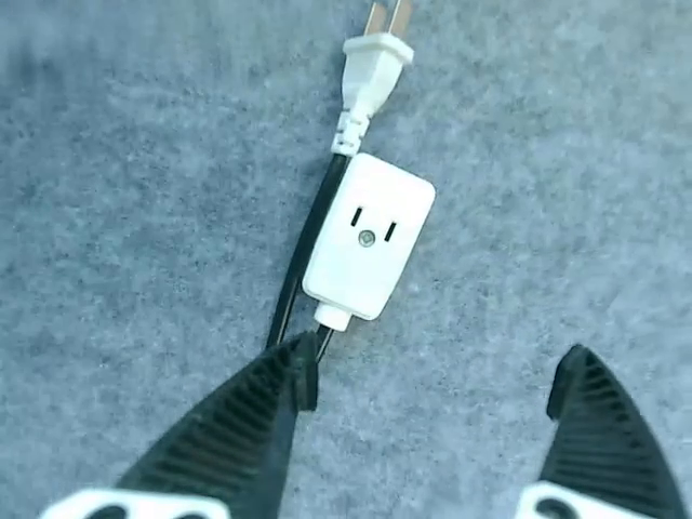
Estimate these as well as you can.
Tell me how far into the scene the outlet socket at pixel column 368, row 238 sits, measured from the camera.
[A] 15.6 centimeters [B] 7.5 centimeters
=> [A]
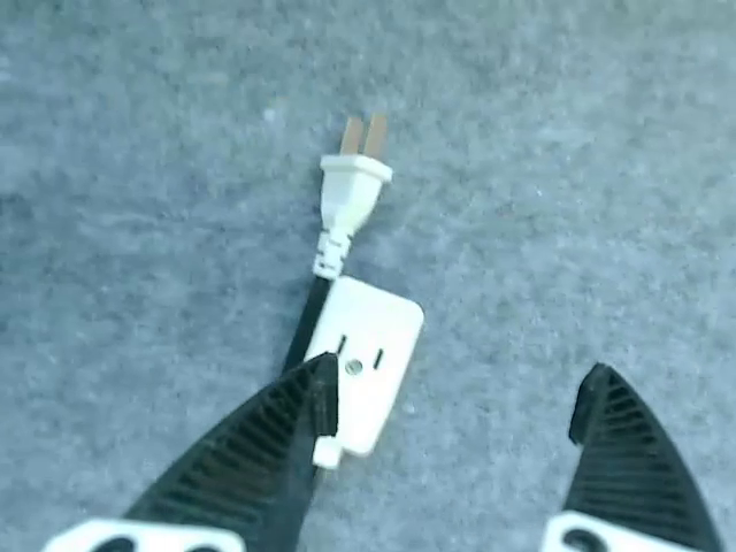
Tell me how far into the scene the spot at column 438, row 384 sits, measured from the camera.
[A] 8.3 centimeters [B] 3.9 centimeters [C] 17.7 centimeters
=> [C]
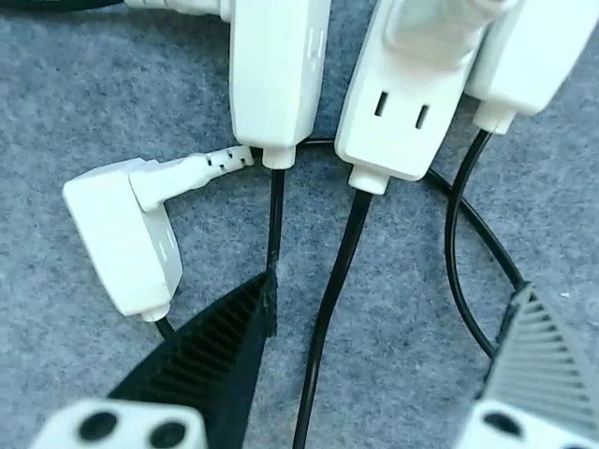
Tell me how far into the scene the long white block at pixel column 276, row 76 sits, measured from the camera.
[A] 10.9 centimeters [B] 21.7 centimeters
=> [A]
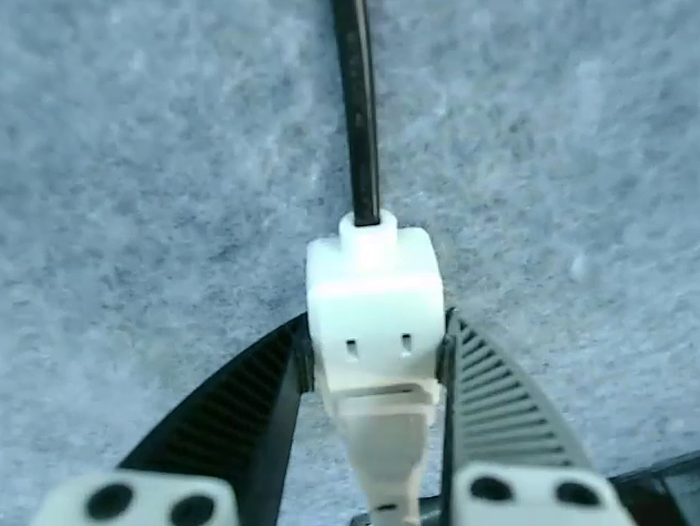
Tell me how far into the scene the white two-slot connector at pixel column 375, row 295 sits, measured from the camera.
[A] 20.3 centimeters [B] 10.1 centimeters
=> [B]
